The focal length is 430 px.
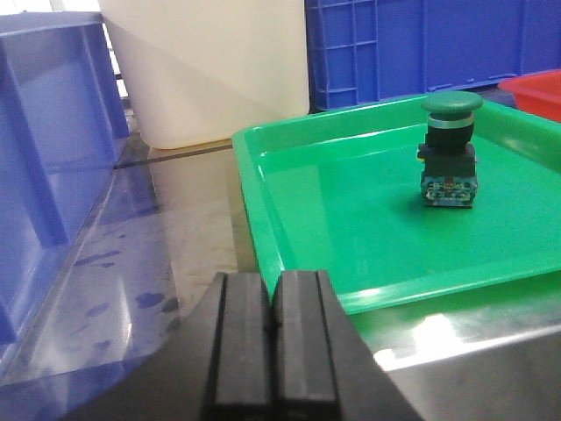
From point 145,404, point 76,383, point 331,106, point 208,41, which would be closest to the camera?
point 145,404

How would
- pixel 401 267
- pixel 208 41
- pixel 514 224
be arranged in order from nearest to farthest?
pixel 401 267 → pixel 514 224 → pixel 208 41

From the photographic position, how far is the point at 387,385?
0.07 m

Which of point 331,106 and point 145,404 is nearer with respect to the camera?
point 145,404

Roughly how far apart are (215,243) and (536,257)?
0.654 ft

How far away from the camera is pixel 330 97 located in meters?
0.57

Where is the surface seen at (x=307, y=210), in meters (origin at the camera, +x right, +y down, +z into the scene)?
(0.030, 0.014, 0.335)

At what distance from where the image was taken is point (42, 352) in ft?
0.78

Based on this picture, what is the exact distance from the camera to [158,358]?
77mm

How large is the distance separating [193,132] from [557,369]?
1.423 feet

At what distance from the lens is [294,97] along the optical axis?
1.772 feet

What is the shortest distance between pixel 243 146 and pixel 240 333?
335 mm

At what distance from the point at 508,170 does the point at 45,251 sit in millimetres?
349

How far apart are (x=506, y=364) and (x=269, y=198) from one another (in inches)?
8.47

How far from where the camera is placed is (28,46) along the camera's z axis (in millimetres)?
309

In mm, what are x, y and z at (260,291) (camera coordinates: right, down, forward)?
(-2, 23, 101)

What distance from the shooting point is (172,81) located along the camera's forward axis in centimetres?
49.8

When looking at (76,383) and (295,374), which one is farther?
(76,383)

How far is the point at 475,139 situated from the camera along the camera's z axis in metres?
0.41

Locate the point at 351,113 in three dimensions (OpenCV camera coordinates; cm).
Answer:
(9.0, -8.6, 47.5)

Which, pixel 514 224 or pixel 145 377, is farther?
pixel 514 224

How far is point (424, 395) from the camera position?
178mm

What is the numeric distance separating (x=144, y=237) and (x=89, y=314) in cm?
8.8
